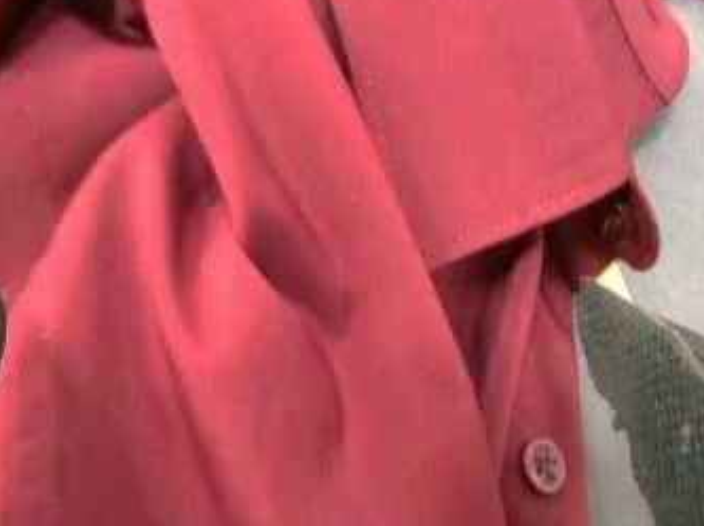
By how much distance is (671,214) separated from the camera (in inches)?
8.95

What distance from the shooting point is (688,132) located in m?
0.239

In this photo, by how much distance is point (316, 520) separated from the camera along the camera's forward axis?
13.9 cm

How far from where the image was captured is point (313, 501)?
141 millimetres
